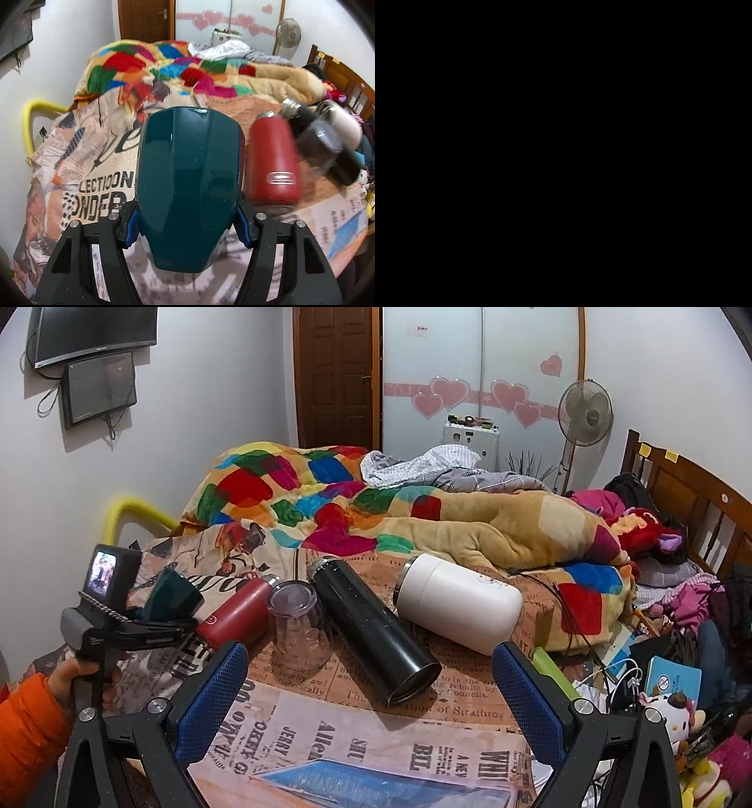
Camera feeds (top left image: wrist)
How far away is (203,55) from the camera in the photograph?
26.84 inches

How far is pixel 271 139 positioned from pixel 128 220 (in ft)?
0.485

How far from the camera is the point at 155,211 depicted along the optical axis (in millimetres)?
76

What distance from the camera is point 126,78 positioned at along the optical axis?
39.6cm

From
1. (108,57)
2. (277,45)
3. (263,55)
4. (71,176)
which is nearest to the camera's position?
(71,176)

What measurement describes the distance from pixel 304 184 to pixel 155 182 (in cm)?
20.0

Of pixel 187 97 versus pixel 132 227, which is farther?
pixel 187 97

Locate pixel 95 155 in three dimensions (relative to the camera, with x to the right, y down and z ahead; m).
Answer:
(-0.224, 0.011, 0.300)

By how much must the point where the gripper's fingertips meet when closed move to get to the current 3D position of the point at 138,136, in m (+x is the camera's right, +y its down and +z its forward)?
(-0.076, -0.058, 0.083)

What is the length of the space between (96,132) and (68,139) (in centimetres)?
10.2

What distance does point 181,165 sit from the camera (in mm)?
74

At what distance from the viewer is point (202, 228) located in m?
0.073

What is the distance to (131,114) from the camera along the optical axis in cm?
34.5

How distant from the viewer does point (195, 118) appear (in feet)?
0.255

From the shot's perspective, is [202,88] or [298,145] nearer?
[298,145]

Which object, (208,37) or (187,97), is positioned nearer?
(187,97)

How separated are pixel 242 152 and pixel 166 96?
0.308 metres

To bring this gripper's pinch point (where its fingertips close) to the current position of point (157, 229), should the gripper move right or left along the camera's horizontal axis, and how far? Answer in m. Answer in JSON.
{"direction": "left", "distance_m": 0.018}

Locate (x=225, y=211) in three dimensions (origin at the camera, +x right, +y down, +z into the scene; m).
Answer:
(0.021, 0.034, 0.075)

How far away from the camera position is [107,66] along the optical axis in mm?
413

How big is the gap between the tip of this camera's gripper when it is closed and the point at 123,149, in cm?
12.2

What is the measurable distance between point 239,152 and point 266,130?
89 mm

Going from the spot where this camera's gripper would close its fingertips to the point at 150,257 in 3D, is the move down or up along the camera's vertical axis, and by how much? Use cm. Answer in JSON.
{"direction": "down", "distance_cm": 4.3}

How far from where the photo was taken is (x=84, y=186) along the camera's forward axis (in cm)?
19.9

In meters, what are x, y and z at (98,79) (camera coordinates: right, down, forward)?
(-0.339, -0.271, 0.417)

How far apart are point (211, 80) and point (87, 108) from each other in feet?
1.525

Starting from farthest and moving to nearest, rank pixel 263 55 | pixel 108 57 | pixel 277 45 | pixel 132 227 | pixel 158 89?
pixel 277 45, pixel 263 55, pixel 108 57, pixel 158 89, pixel 132 227
